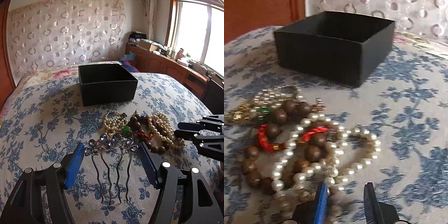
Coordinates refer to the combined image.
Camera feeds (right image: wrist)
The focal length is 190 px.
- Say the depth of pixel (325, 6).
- approximately 209.9 cm
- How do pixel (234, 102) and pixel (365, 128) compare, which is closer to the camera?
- pixel (365, 128)
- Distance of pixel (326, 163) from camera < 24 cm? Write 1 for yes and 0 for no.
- 1
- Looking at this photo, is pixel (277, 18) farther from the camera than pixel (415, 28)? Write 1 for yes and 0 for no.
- 0
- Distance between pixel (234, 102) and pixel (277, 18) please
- approximately 118.1 cm
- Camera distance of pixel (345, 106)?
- approximately 19.8 cm
